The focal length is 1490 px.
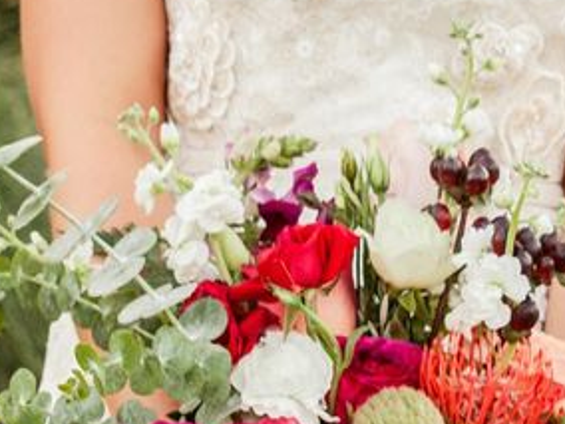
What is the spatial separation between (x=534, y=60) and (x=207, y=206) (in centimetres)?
88

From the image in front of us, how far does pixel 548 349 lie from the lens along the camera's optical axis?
4.34 ft

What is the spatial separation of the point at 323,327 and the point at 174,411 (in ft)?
0.87

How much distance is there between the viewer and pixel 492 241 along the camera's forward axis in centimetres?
129

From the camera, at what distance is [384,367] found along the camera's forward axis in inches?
49.5

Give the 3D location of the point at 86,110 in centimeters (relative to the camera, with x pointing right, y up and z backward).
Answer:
(-24, 13, -186)

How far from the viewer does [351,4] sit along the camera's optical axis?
1948 mm

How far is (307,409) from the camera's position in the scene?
123 centimetres

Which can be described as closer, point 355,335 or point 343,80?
point 355,335

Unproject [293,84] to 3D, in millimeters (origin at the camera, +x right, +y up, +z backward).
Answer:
(15, 169, -1976)

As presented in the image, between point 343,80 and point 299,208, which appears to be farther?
point 343,80

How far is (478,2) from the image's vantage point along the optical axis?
1.94 meters

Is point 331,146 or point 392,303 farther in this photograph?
point 331,146

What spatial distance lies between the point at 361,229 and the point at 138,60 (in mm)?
653

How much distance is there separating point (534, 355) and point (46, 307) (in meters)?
0.42

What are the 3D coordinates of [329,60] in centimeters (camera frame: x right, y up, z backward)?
(6, 20, -197)

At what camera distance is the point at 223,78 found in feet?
6.42

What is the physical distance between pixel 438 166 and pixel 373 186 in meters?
0.10

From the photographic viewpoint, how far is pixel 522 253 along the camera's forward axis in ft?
4.22

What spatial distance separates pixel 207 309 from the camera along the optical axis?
4.01 feet

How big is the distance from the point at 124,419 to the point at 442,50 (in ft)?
2.81
